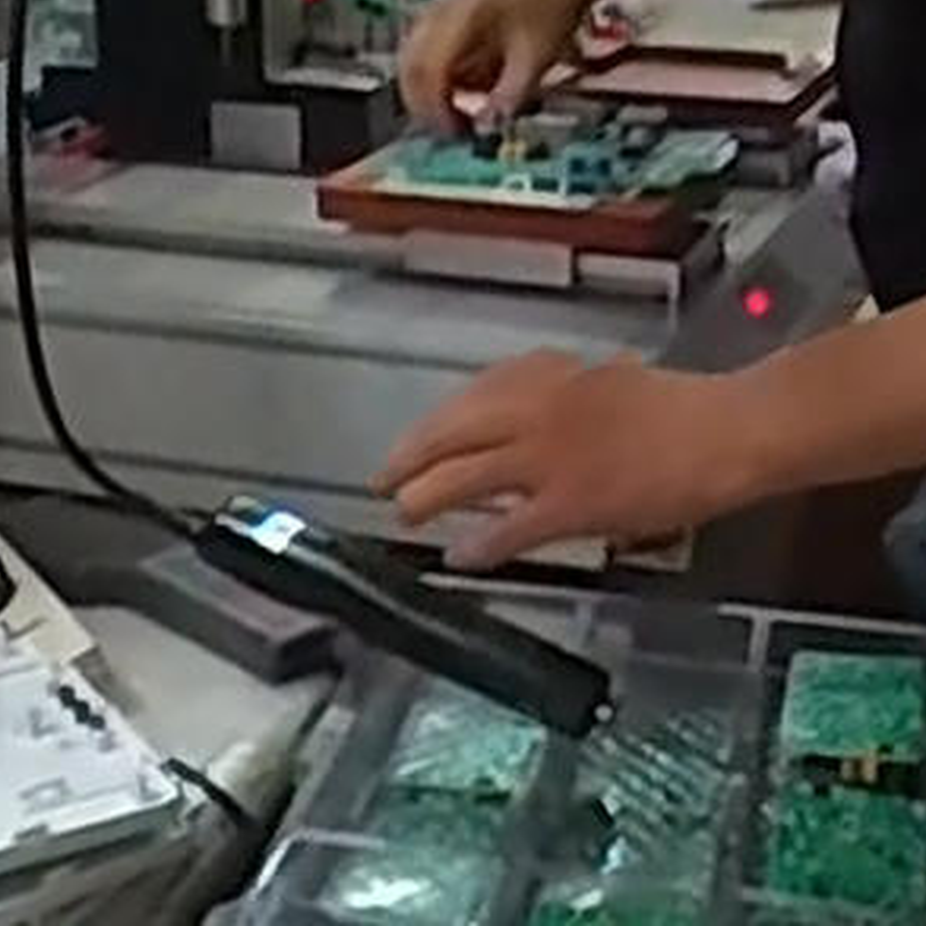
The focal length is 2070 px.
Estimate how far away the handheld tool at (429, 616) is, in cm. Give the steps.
Edges: (207, 519), (601, 719)
Actual size across the line of sight ≈ 20.0 cm
Apparent size = √((601 - 207)² + (719 - 519)²) = 442 px
Distance = focal length × actual size / apparent size = 2070 × 20.0 / 442 = 93.7 cm
